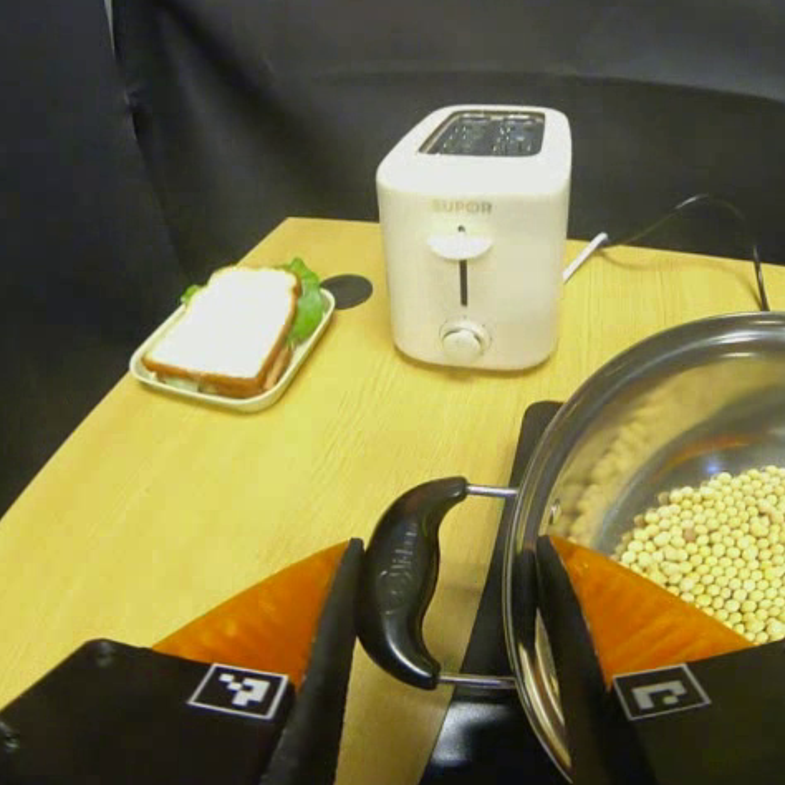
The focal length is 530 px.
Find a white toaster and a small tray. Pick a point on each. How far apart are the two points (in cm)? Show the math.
White toaster: pixel (474, 181), depth ≈ 28.9 cm
Small tray: pixel (143, 375), depth ≈ 34.3 cm
Gap across the image ≈ 28.3 cm
Depth gap = 34.3 - 28.9 = 5.4 cm
Straight-line distance = √(gap across the image² + depth gap²) = √(28.3² + 5.4²) = 28.8 cm
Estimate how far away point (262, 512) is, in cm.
26.7
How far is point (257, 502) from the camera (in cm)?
27.3
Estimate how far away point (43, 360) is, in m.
0.52
